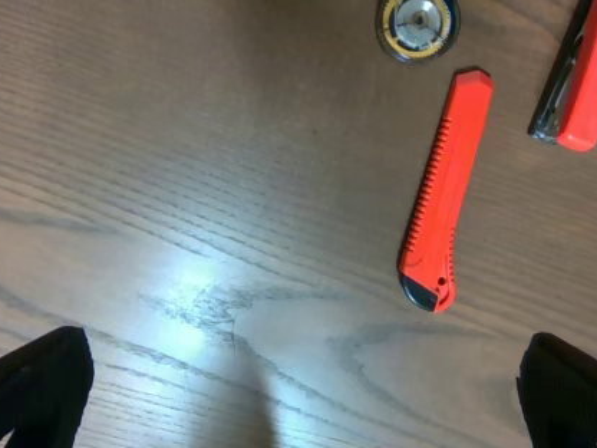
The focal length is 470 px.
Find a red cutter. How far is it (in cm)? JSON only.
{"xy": [425, 263], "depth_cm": 28.3}
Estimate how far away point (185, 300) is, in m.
0.293
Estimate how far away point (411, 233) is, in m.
0.285
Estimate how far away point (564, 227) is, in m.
0.300
